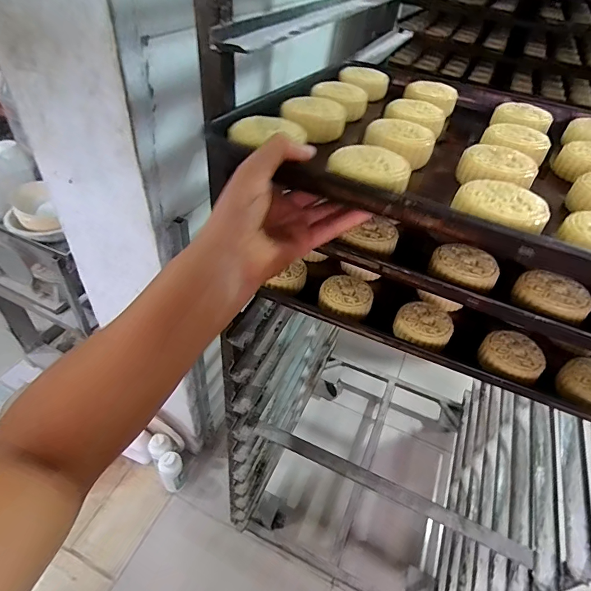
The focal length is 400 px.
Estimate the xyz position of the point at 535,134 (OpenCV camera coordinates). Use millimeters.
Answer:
(255, -172, 424)

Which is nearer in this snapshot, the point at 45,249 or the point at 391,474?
the point at 45,249

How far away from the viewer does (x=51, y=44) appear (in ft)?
2.013

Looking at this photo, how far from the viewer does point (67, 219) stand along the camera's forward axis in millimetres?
900

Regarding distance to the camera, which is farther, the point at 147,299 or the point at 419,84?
the point at 419,84

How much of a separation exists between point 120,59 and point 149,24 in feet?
0.261

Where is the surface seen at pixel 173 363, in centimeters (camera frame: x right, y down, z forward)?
(-9.2, 5.1, 29.9)

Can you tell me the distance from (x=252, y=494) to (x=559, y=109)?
109.8 centimetres

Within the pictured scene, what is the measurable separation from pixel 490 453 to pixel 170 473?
0.965m

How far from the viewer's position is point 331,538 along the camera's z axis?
137.8 cm

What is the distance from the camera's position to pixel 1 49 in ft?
2.201

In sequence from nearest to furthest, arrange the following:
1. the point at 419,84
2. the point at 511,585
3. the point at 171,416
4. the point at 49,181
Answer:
1. the point at 419,84
2. the point at 511,585
3. the point at 49,181
4. the point at 171,416

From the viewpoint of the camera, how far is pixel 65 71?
2.066 ft

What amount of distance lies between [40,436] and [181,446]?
1.220m

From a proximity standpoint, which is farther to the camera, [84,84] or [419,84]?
[84,84]

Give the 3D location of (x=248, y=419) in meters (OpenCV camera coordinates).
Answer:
(-0.096, 0.251, 0.804)

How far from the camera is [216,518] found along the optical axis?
1.345 m

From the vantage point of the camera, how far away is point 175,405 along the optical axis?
1.221 m

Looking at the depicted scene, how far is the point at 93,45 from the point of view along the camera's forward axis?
58.6 centimetres

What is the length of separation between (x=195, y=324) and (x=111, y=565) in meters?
1.341

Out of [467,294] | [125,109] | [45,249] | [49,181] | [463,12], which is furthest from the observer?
[463,12]

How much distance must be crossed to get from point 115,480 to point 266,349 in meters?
1.023

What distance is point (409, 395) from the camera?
165.2 centimetres
